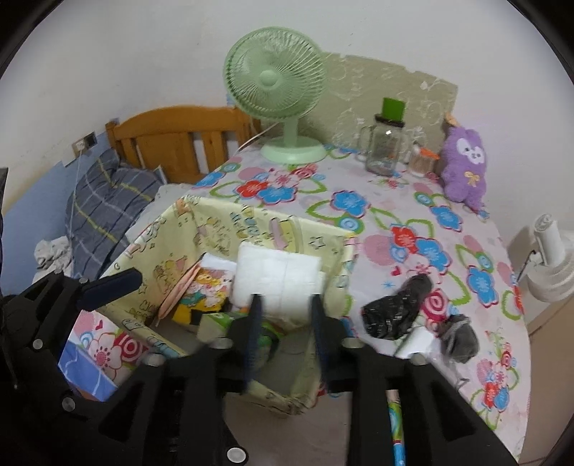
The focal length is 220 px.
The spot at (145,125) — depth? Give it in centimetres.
73.5 cm
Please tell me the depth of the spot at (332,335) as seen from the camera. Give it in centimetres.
8.5 cm
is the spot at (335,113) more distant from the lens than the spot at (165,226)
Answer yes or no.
yes
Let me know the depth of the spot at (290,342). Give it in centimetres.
21.0 cm
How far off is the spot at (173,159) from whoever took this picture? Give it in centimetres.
82.3 cm
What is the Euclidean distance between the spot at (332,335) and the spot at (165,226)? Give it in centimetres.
20.6 cm
